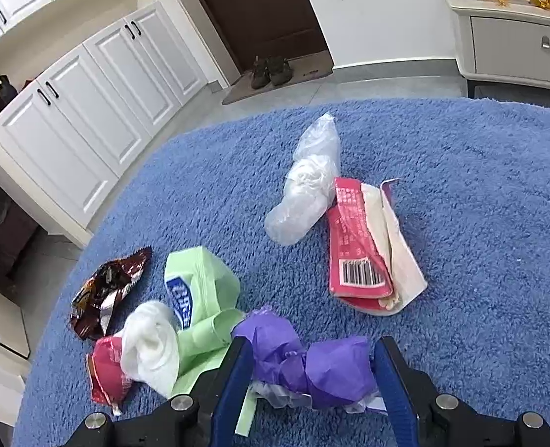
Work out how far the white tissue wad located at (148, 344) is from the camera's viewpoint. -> Roughly 5.4 in.
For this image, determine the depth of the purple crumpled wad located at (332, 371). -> Roughly 4.0 in.
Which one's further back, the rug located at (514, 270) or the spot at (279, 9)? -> The spot at (279, 9).
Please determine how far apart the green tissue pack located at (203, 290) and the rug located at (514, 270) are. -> Roughly 6.3 in.
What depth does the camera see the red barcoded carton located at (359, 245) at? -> Roughly 5.5 in.
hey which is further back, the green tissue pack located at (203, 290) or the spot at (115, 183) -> The spot at (115, 183).
